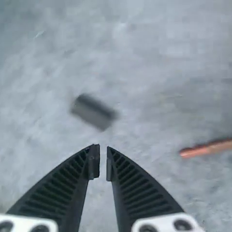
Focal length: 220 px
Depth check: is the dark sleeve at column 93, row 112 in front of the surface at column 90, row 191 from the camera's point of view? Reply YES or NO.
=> YES
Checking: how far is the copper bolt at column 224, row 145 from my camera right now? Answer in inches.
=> 8.0 in
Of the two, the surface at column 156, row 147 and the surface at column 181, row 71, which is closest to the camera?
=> The surface at column 181, row 71
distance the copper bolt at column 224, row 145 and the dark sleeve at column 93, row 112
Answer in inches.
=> 4.9 in
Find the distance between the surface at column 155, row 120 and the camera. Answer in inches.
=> 8.0 in
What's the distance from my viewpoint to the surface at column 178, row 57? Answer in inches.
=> 7.1 in
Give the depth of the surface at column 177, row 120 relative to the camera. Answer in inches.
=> 8.0 in
